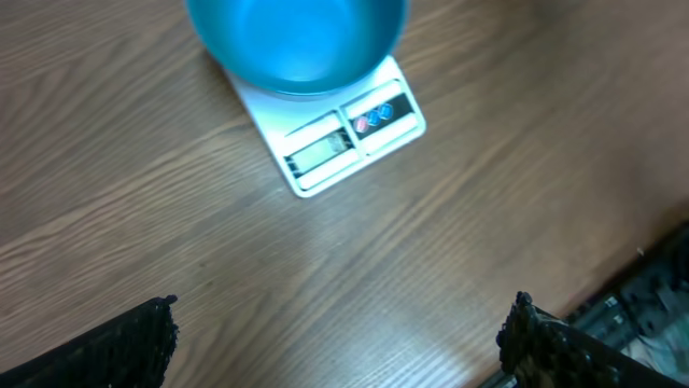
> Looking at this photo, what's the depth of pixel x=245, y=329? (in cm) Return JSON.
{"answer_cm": 33.4}
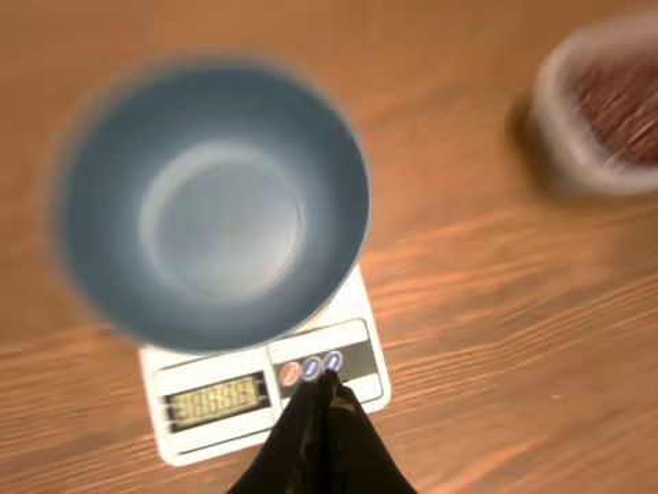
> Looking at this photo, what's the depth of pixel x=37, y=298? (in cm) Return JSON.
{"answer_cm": 31.4}
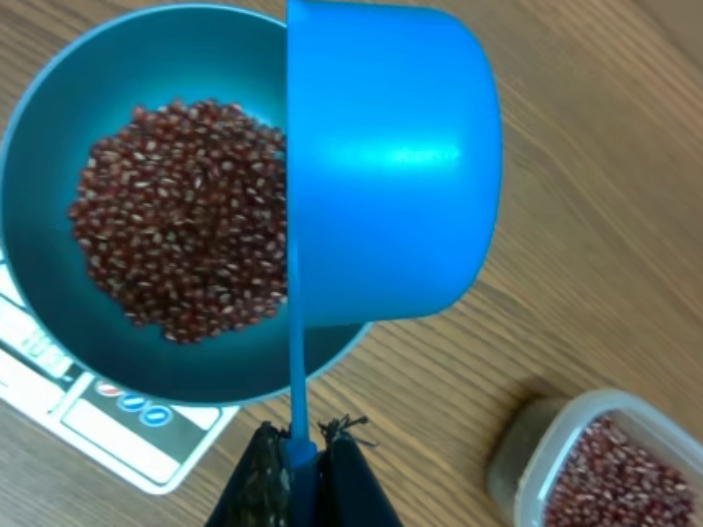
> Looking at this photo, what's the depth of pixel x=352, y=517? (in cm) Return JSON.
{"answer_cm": 6.2}
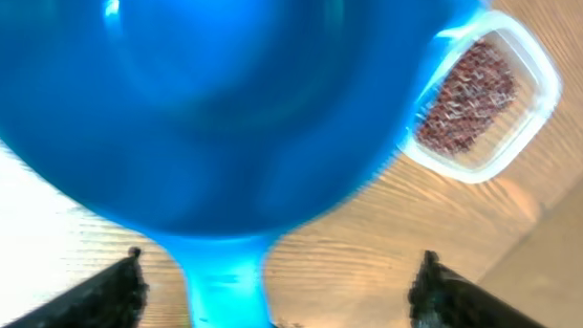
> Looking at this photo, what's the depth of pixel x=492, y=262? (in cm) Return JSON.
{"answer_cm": 66.8}
